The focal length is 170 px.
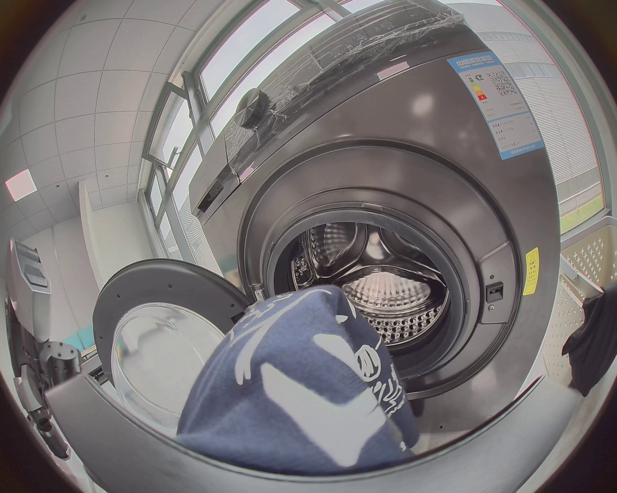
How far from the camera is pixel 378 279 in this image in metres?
0.498

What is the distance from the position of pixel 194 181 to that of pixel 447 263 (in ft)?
1.594

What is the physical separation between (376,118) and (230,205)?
26.1 centimetres

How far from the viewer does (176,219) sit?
2.141 metres

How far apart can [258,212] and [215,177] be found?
11.2cm

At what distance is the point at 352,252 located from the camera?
0.507m

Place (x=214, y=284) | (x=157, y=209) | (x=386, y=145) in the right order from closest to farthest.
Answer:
(x=386, y=145)
(x=214, y=284)
(x=157, y=209)

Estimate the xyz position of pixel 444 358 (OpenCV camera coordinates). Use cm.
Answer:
(19.5, 16.3, 17.0)

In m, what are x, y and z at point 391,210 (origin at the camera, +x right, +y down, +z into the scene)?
(0.086, -0.037, 0.163)

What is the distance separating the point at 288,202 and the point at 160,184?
316.6cm

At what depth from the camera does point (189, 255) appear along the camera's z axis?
2187 millimetres

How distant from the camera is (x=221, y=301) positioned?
0.948ft

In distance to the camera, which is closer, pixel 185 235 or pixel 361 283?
pixel 361 283

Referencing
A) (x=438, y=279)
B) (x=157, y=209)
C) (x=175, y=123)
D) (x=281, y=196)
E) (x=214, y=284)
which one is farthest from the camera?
(x=157, y=209)

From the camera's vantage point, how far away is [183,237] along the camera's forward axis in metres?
2.172

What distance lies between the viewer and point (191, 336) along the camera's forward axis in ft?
0.773

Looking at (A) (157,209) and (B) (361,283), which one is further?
(A) (157,209)

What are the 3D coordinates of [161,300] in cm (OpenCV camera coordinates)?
(-28.4, 10.5, 24.6)

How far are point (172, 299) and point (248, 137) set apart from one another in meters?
0.313

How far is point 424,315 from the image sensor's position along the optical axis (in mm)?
409

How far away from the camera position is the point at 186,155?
155.9cm

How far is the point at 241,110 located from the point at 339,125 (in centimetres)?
15.0

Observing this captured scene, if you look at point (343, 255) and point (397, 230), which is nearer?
point (397, 230)
